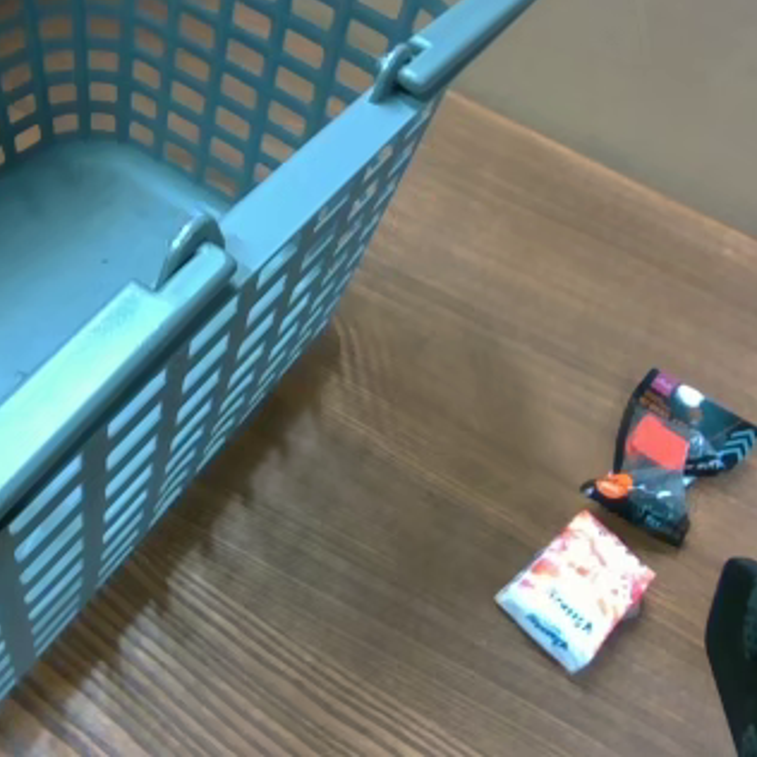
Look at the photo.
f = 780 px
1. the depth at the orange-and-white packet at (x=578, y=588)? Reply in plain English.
Measured from the camera, the orange-and-white packet at (x=578, y=588) is 40.7 centimetres away.
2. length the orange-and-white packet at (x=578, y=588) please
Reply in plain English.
The longest side of the orange-and-white packet at (x=578, y=588) is approximately 7.2 centimetres.
